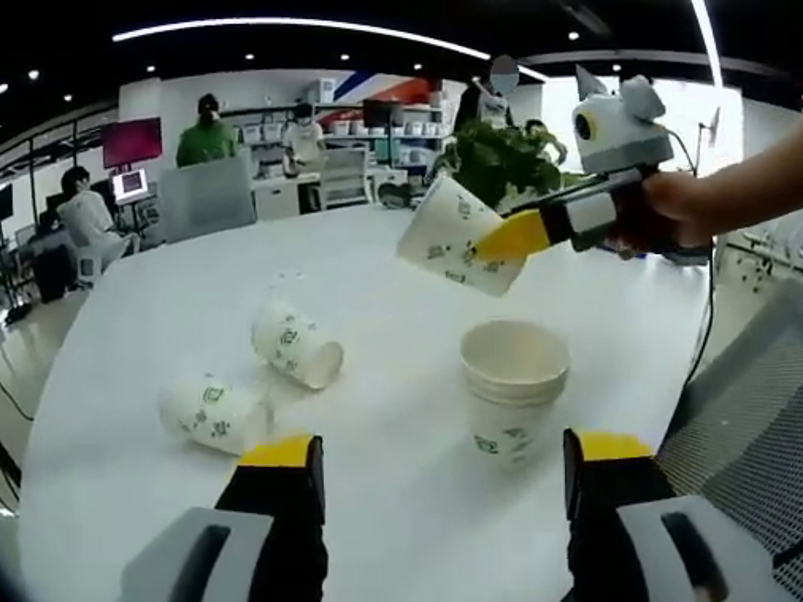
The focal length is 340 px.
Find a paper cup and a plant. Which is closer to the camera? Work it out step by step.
Paper cup: at (453, 219), depth: about 22.4 cm
Plant: at (487, 159), depth: about 77.4 cm
Compare the depths: 22.4 < 77.4
Closer to the camera: paper cup
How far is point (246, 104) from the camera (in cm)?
388.5
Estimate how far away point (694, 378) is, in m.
0.293
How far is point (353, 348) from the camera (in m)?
0.377
